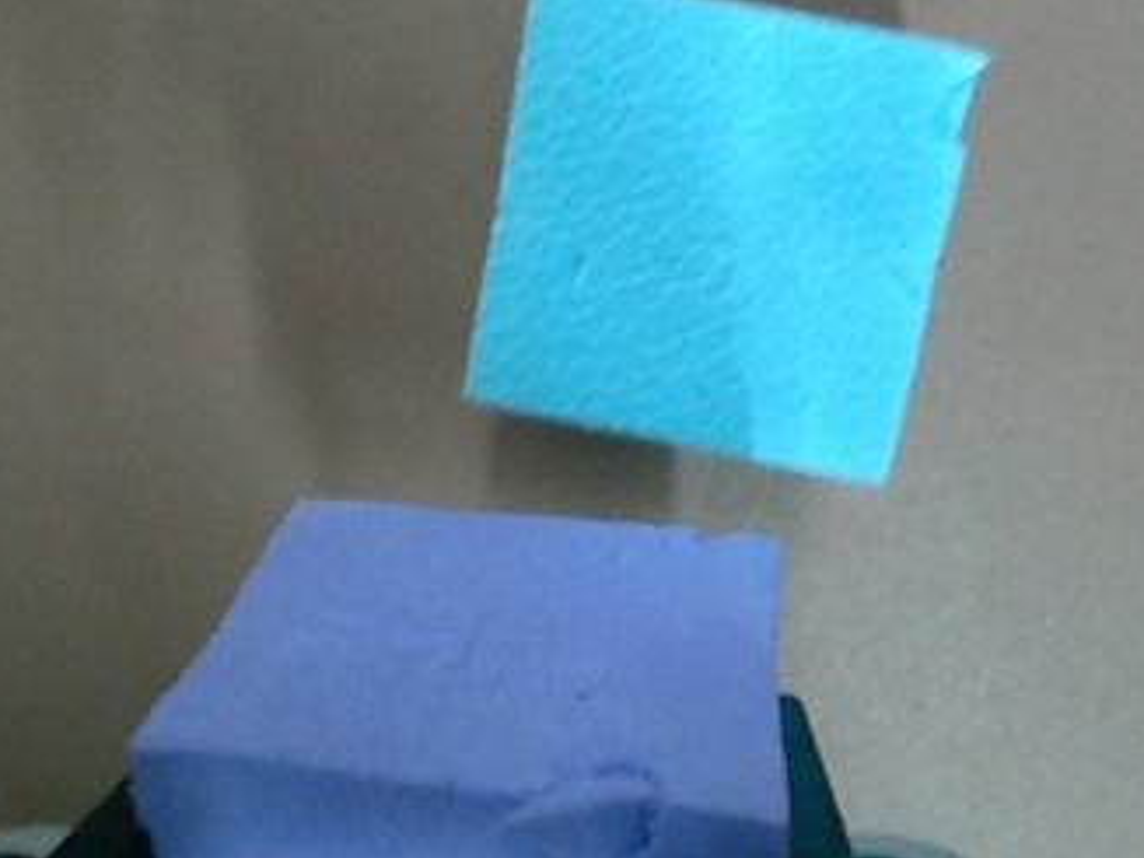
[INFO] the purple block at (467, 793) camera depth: 12.0 cm
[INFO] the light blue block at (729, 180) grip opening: 5.7 cm
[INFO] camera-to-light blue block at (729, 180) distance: 17.6 cm
